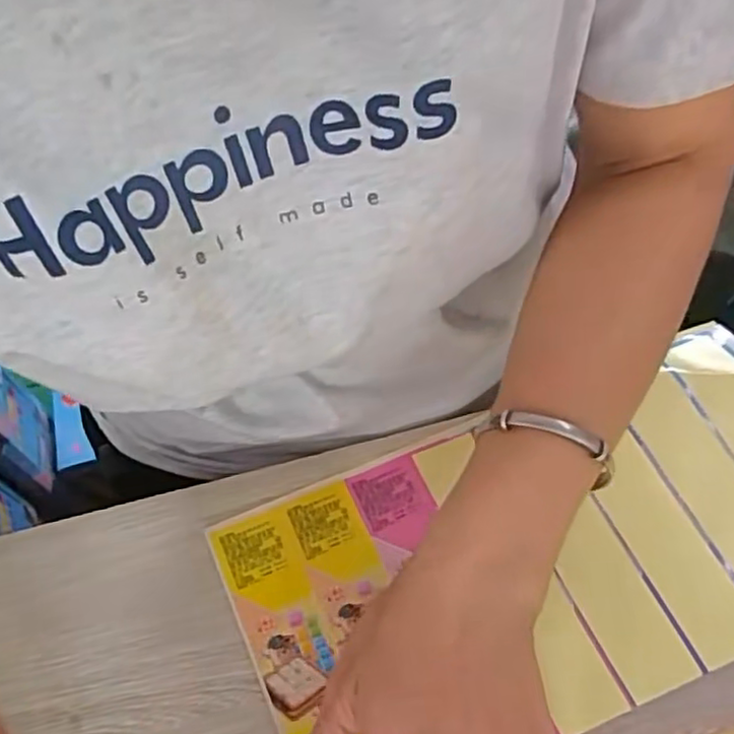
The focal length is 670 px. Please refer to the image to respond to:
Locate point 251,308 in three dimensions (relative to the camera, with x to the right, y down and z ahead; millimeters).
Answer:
(-43, -19, 253)

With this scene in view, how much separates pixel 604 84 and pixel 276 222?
0.129m

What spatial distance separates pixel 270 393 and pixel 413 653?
0.171 m

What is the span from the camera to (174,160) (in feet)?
0.722

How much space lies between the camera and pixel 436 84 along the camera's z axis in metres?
0.211

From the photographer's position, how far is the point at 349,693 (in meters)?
0.246

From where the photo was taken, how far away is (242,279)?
0.247m

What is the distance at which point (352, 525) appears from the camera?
35.8 cm

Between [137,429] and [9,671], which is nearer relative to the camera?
[9,671]

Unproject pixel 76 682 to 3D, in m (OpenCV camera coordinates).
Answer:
(-0.152, 0.165, 0.317)

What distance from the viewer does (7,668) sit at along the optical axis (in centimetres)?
31.8

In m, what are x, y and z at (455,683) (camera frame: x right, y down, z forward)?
(0.033, 0.119, 0.231)

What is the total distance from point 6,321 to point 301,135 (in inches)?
4.48

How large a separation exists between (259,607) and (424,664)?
127mm

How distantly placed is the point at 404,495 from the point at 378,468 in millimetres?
22

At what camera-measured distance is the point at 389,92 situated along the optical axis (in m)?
0.213

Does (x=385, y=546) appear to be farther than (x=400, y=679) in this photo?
Yes

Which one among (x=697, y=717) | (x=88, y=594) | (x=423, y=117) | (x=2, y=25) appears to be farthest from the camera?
(x=88, y=594)

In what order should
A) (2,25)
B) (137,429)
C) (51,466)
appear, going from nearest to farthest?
(2,25), (137,429), (51,466)

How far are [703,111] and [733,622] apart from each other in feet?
0.774

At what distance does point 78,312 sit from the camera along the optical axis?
8.86 inches

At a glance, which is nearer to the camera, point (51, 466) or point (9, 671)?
point (9, 671)

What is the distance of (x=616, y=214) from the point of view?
31.1 centimetres
